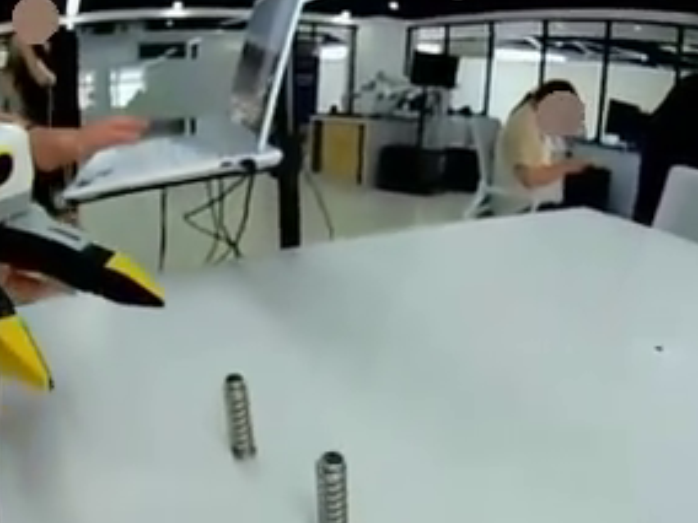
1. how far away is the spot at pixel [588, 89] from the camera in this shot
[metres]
5.067 m.
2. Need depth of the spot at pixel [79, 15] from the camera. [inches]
182.7 in, roughly.
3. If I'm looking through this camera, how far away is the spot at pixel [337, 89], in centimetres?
It's 553.4 cm away.
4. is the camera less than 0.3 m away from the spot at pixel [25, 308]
no
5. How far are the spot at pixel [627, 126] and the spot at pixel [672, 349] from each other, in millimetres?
I get 5084 mm.
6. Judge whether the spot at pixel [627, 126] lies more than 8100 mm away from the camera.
no
